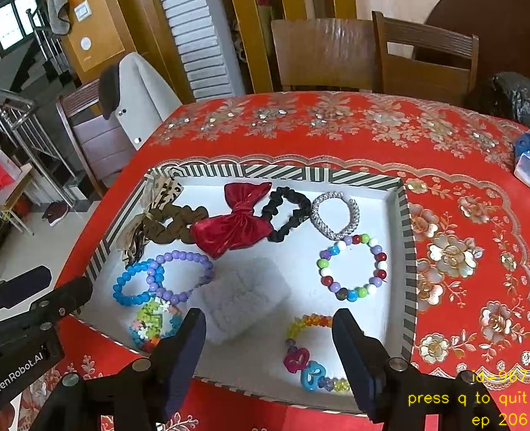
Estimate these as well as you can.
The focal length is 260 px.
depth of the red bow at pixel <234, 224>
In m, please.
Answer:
Approximately 0.262 metres
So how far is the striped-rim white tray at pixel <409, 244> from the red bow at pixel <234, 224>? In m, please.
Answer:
Approximately 0.170 metres
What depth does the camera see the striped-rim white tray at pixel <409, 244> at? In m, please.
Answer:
Approximately 0.204 metres
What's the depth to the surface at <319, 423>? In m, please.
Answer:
Approximately 0.146 metres
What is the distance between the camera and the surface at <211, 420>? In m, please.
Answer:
Approximately 0.158 metres
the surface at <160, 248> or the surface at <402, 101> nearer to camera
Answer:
The surface at <160, 248>
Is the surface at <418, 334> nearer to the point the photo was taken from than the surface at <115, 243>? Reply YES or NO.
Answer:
YES
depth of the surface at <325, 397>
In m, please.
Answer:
Approximately 0.157 metres
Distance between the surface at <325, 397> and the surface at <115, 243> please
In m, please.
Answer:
Approximately 0.288 metres
